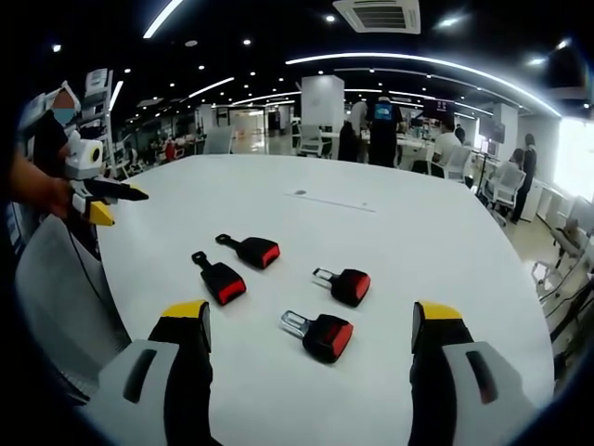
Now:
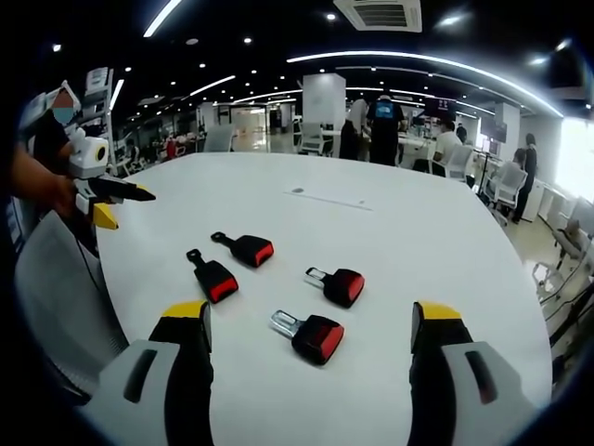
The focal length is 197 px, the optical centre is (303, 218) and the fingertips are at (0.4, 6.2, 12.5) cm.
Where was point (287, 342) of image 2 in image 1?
[297, 342]
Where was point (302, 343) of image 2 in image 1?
[314, 342]
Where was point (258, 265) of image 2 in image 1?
[265, 266]
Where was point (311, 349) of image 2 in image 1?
[322, 348]
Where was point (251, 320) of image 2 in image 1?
[260, 320]
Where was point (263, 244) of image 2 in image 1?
[269, 246]
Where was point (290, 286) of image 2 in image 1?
[298, 287]
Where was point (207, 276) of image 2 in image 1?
[214, 278]
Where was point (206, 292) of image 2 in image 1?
[214, 294]
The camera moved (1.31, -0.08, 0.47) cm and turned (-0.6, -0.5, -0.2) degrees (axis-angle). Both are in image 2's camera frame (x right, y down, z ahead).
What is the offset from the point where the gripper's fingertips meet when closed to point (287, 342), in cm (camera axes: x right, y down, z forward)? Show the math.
In image 1: (297, 342)
Lens distortion: too large to triangulate
Depth by eye ≈ 21.0 cm
Right of the camera ≈ -2.0 cm
Down from the camera ≈ 15.5 cm
From the fingertips = (right, down, depth) − fingertips = (-2.0, 15.5, 21.0) − (0.4, 6.2, 12.5) = (-2.4, 9.3, 8.5) cm
Would closing now pinch that exact spot? no
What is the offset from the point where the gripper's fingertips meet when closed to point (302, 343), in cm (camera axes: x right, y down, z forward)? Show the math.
In image 1: (314, 342)
Lens distortion: too large to triangulate
Depth by eye ≈ 18.5 cm
Right of the camera ≈ -0.1 cm
Down from the camera ≈ 13.7 cm
From the fingertips = (right, down, depth) − fingertips = (-0.1, 13.7, 18.5) − (0.4, 6.2, 12.5) = (-0.5, 7.5, 6.0) cm
Would closing now pinch that exact spot? no
